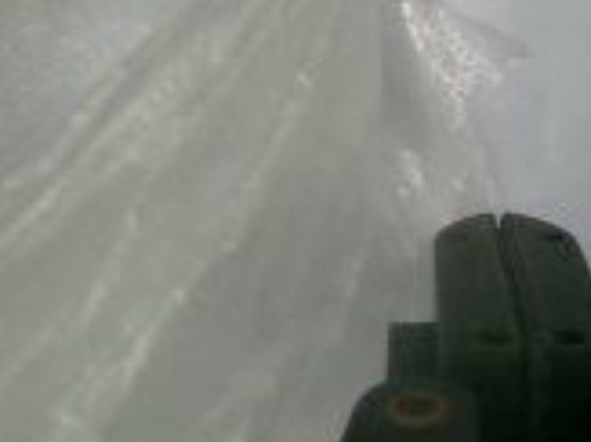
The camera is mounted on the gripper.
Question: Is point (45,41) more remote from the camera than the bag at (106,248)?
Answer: yes

